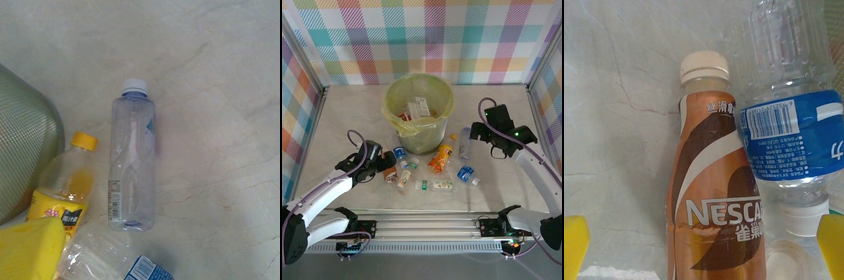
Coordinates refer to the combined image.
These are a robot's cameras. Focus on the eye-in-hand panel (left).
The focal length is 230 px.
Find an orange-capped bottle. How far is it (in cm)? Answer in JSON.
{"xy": [63, 192], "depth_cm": 25.5}
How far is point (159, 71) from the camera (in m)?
0.33
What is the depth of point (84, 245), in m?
0.29
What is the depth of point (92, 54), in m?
0.35
